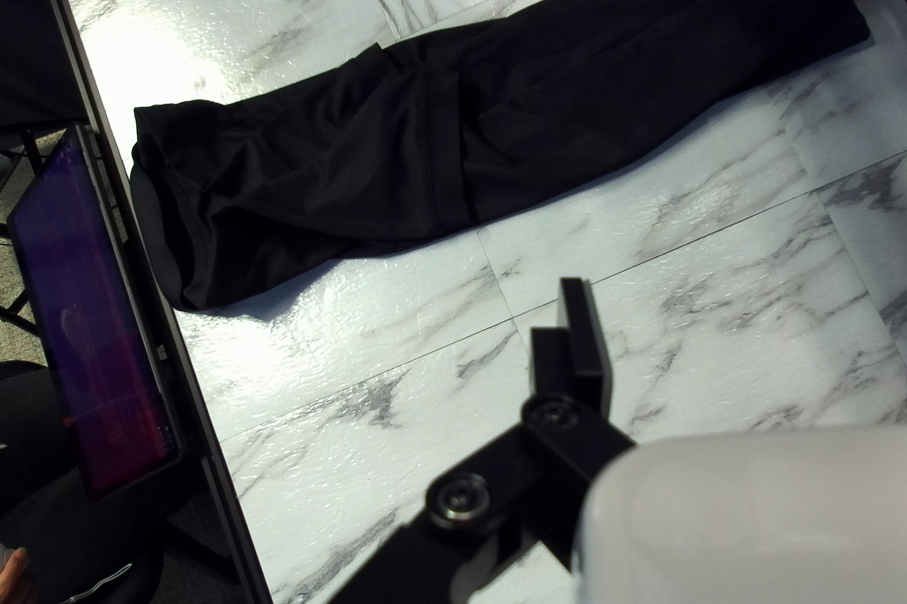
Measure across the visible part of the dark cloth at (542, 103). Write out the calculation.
Physical size ≈ 70.6 cm
Opposite edges: (139, 218), (859, 14)
Size in pixels = sqrt((859 - 139)^2 + (218 - 14)^2) = 748 px
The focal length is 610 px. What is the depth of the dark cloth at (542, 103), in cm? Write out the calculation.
Distance from the camera = focal length * physical size / size in pixels = 610 * 70.6 / 748 = 57.6 cm
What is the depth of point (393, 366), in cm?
58.4
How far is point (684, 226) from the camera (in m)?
0.577
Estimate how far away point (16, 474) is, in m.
0.914
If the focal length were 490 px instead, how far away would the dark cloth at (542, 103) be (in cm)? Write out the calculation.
Distance from the camera = focal length * physical size / size in pixels = 490 * 70.6 / 748 = 46.2 cm
